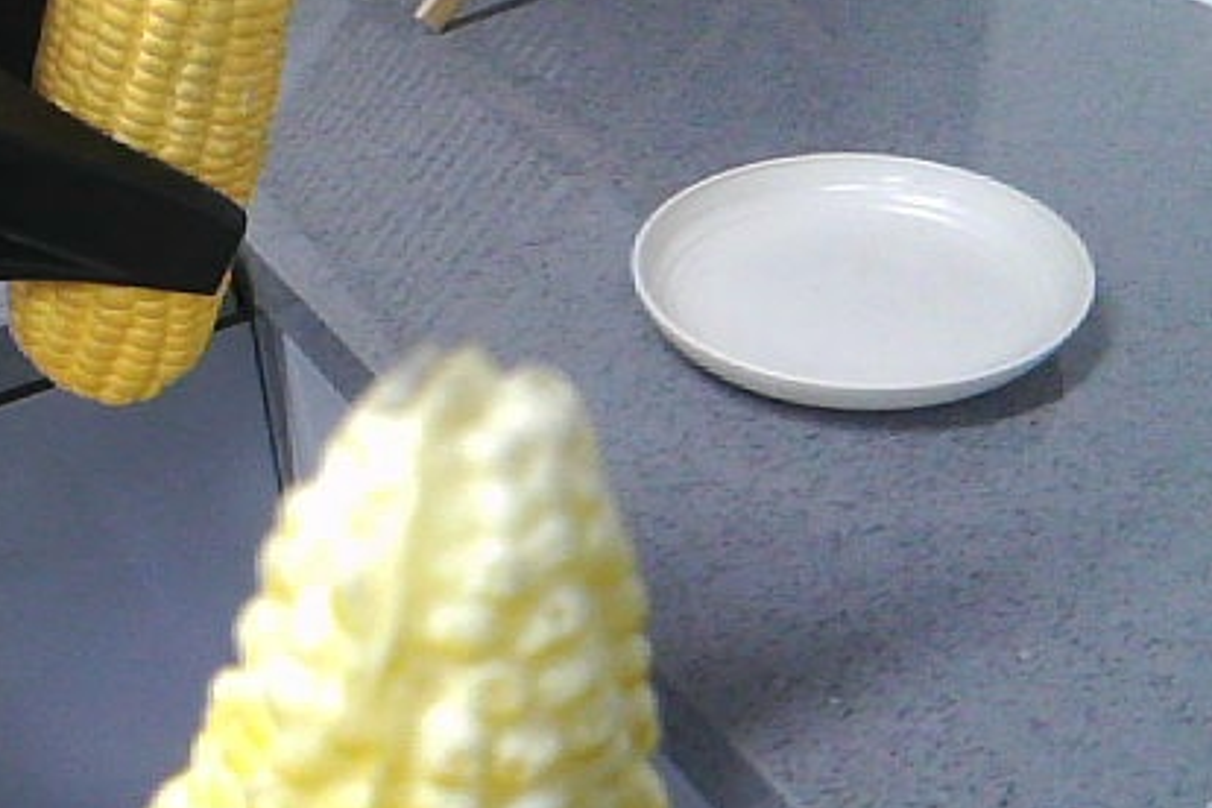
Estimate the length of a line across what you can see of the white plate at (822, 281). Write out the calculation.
Physical span ≈ 20.6 cm
Endpoints: (636, 281), (1093, 281)
Span in pixels = 1093 - 636 = 457 px
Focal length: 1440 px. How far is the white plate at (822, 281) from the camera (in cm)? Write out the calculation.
Distance from the camera = focal length × physical span / span in pixels = 1440 × 20.6 / 457 = 64.9 cm
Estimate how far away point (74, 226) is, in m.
0.29
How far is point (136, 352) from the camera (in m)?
0.32
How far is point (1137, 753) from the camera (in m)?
0.51
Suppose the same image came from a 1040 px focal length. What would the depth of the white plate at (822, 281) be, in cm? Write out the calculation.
Distance from the camera = focal length × physical span / span in pixels = 1040 × 20.6 / 457 = 46.9 cm
